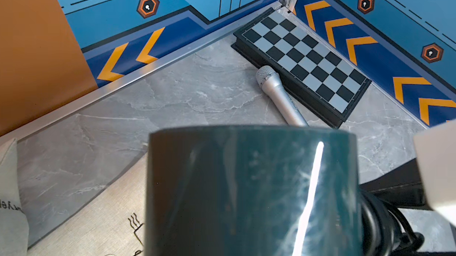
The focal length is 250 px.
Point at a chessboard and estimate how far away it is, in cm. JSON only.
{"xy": [322, 79], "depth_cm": 56.7}
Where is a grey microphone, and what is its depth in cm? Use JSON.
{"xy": [268, 76], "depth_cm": 52.5}
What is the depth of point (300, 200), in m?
0.059
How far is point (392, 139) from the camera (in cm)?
57.3
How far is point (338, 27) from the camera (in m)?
0.727
